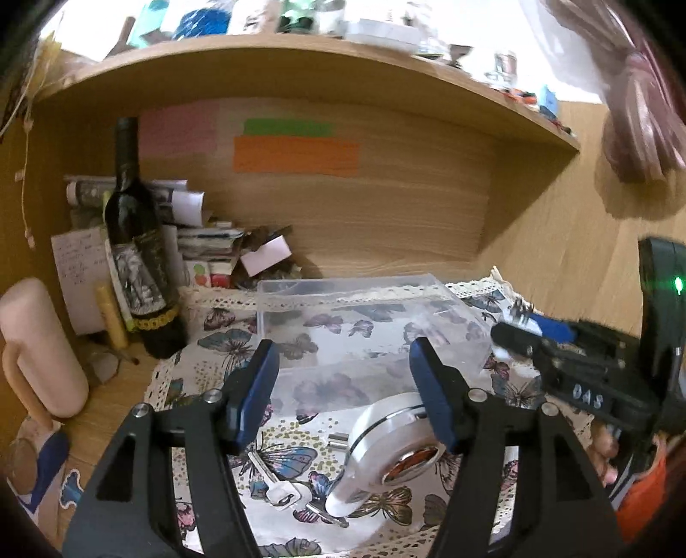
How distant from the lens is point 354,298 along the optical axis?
1.460 ft

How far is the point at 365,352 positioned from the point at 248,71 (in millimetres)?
368

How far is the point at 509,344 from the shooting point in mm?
157

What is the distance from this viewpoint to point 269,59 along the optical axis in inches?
6.89

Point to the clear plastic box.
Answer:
(364,309)

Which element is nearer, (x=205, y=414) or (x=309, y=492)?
(x=205, y=414)

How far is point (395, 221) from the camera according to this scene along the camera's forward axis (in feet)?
1.61

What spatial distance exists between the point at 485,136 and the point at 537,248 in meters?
0.26

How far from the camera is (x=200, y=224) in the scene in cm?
30.8

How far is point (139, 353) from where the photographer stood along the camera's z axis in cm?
27.1

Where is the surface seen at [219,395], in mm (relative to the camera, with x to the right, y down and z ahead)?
(-39, 37, 70)

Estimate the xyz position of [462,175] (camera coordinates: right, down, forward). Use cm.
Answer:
(24.5, -20.9, 47.6)

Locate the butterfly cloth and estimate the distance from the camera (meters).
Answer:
[300, 464], 0.188 meters

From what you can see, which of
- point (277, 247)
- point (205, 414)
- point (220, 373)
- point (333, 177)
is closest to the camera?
point (205, 414)

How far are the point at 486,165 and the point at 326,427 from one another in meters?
0.56

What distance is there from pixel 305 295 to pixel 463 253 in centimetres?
38.4

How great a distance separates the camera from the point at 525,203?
414 mm

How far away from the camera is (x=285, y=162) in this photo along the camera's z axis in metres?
0.39

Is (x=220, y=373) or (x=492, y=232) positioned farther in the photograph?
(x=492, y=232)
